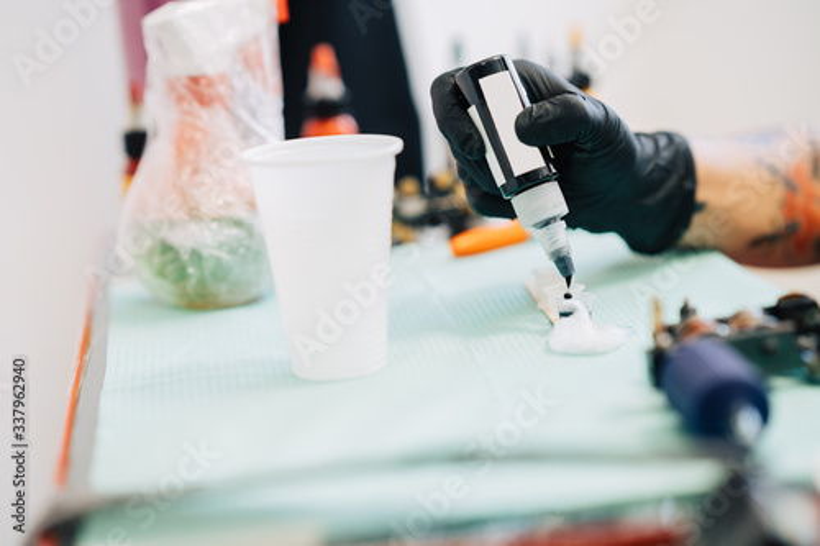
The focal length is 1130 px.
The black nitrile glove is how far from the camera?
Answer: 56.0cm
The orange bottle located at (327, 97) is how far from the camera?
Answer: 78.6cm
The disposable cup rim is how far from the camera?
Answer: 50.9cm
The blue rubber grip is how far from the camera?
Answer: 39.4cm
Point (669, 174) is how far from the camera?
Answer: 61.2cm
Point (794, 100) is how far from the camera?
Answer: 91.9cm
Tell me how far into the scene point (814, 59) sits, measured from the camera.
Answer: 89.6cm
